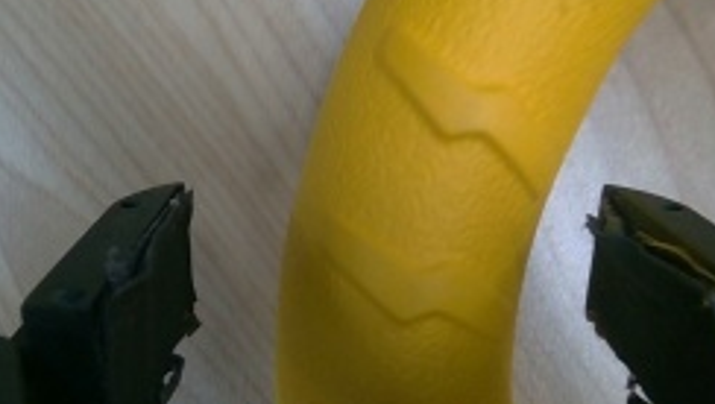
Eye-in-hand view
What depth would a depth sensor at the camera report for pixel (438, 139)? Measure in centimeters. Return JSON.
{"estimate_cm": 9}
What is the distance between pixel (438, 139) and pixel (10, 4), measured point to point? Measure in centimeters. Return JSON.
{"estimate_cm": 10}
Find the real distance, not the image one, between pixel (212, 221) and pixel (443, 1). Measure in centimeters. Return JSON.
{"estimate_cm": 7}
Camera distance of pixel (449, 101)? Measure in centimeters. Return JSON.
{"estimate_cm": 9}
